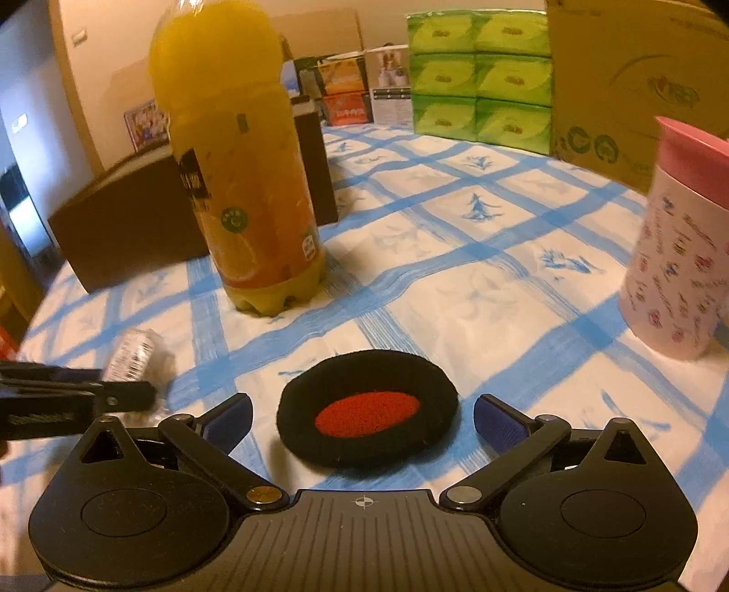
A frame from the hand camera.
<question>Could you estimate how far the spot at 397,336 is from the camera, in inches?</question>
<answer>Roughly 8 in from the viewpoint.</answer>
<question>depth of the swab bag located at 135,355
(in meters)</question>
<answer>Roughly 0.19 m from the viewpoint.</answer>
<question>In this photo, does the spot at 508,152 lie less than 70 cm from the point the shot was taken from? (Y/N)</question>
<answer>Y</answer>
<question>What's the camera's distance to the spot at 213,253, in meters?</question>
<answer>Close to 0.23 m.</answer>
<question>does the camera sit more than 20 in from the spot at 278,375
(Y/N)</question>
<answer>N</answer>
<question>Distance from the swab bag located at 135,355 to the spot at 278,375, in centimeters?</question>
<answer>Around 10 cm.</answer>
